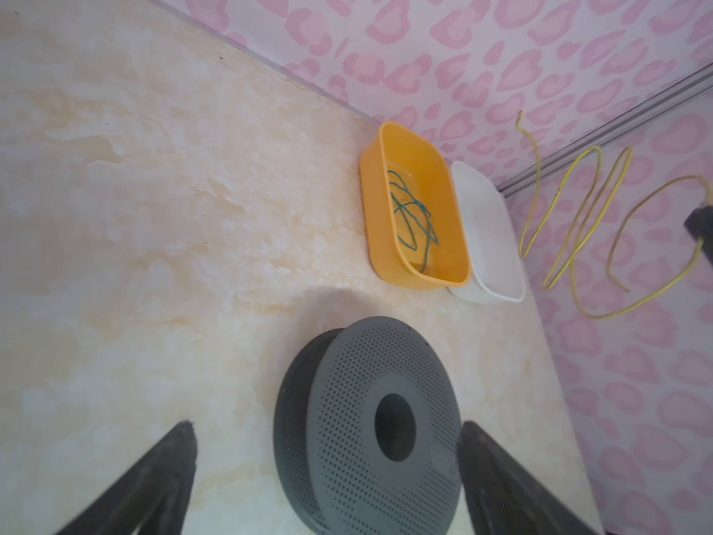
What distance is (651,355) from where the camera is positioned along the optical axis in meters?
0.648

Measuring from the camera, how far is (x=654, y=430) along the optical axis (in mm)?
629

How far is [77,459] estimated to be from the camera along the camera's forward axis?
189mm

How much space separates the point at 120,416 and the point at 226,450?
0.088 m

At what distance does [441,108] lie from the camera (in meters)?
0.613

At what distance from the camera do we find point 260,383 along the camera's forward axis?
28.7cm

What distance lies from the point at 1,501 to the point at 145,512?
0.706ft

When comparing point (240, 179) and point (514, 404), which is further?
point (514, 404)

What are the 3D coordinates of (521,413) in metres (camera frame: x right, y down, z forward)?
(0.284, 0.239, 0.562)

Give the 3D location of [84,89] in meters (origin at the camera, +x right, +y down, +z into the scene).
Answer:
(-0.266, -0.163, 0.265)

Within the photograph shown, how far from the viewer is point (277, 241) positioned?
0.351 meters

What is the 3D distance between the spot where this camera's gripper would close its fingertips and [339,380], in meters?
0.179

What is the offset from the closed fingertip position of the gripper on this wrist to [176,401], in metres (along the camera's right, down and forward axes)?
(-0.141, 0.055, 0.144)

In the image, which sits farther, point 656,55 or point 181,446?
point 656,55

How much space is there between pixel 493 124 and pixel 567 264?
35.3 cm

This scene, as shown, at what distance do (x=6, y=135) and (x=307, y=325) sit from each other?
0.309 metres

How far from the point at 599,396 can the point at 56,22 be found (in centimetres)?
103.2

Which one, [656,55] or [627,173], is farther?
[627,173]

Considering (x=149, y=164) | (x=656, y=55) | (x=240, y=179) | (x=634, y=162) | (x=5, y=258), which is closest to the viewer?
(x=5, y=258)

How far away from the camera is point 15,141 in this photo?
0.718ft

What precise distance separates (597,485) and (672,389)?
9.15 inches

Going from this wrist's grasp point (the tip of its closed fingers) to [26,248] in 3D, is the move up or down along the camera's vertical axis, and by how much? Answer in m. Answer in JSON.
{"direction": "up", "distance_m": 0.064}

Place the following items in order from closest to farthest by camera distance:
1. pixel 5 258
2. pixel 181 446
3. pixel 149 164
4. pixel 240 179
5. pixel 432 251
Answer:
1. pixel 181 446
2. pixel 5 258
3. pixel 149 164
4. pixel 240 179
5. pixel 432 251

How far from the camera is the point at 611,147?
73.6 cm

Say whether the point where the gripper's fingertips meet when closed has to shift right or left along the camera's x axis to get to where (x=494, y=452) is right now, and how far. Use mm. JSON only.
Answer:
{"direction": "right", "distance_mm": 46}

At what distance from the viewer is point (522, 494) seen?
0.068 m

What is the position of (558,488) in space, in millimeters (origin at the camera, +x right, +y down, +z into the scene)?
(342, 356, 558)
